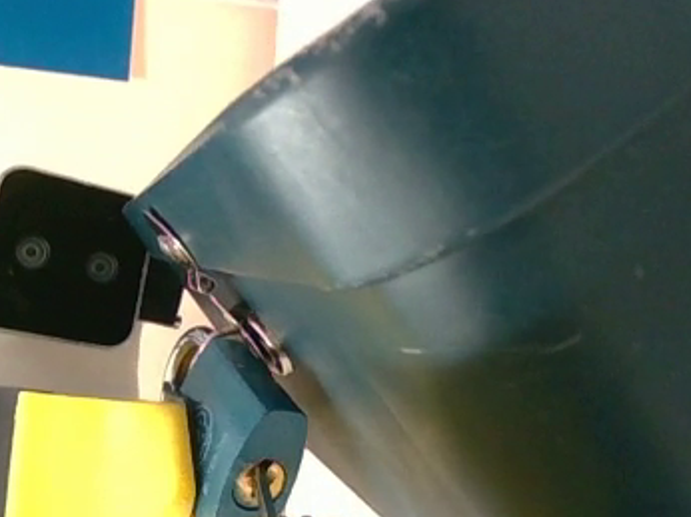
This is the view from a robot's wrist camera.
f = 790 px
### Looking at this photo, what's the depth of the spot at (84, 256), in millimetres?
198

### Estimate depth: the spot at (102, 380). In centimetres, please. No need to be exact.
20

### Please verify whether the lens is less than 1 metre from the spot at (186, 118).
yes

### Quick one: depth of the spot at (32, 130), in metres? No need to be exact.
0.72

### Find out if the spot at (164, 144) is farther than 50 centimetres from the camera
yes

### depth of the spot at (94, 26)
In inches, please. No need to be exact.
29

